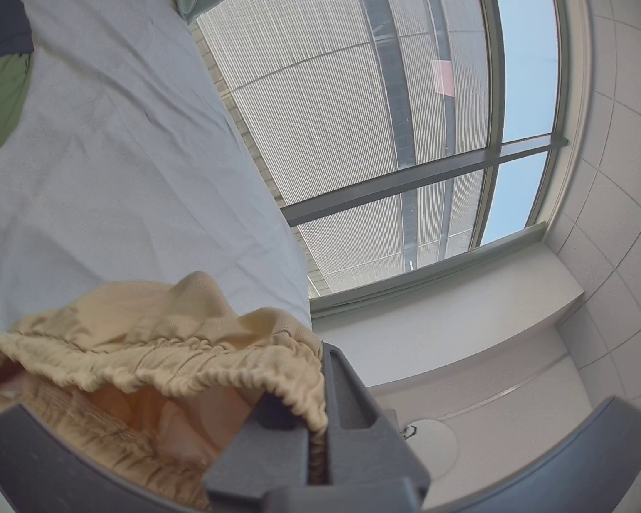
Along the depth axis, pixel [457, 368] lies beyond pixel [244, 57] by 1047 millimeters.
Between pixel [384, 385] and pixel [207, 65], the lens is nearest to pixel [207, 65].
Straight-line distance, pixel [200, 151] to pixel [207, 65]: 658 millimeters.
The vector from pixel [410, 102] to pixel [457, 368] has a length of 2294 millimeters.
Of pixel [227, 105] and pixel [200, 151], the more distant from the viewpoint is pixel [227, 105].
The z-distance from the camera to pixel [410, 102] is 1036 millimeters.
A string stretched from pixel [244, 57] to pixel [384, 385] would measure 2494 millimeters.
